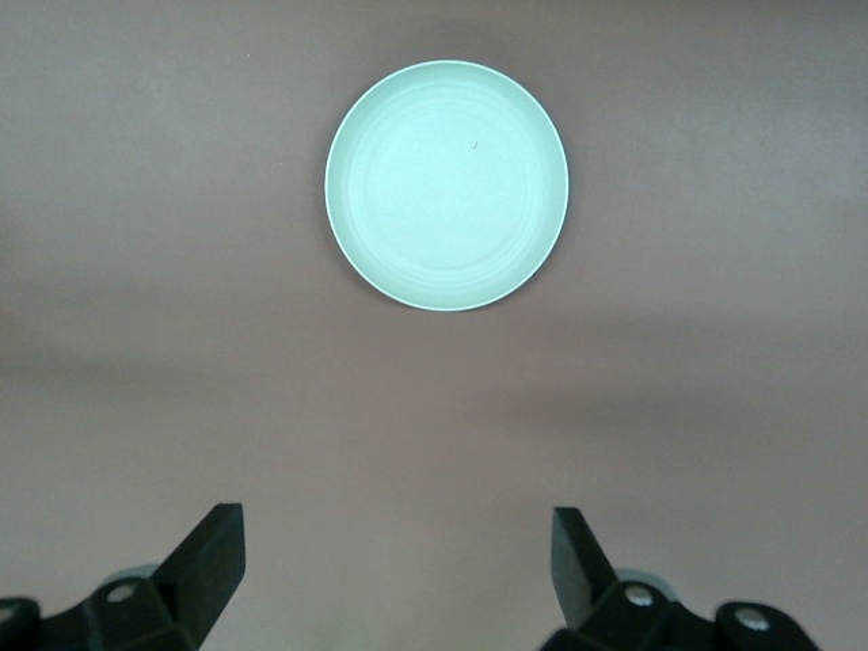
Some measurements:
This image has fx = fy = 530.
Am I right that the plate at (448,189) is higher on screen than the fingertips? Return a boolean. True.
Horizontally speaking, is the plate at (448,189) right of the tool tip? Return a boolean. True
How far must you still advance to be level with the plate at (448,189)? Roughly 362 mm.
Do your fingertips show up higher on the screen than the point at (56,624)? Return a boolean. True.
